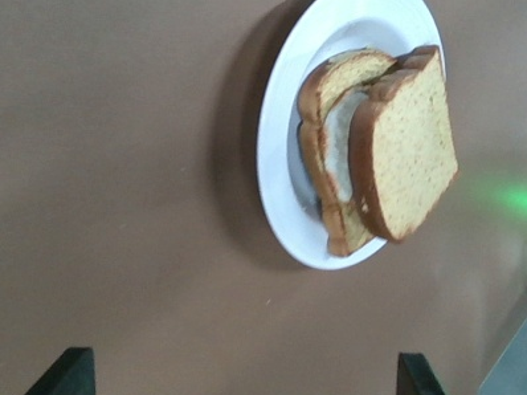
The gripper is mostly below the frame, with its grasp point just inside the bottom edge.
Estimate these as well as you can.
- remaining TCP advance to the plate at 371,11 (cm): 21.4
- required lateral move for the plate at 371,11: right
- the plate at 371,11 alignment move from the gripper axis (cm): right 7.5, up 16.8
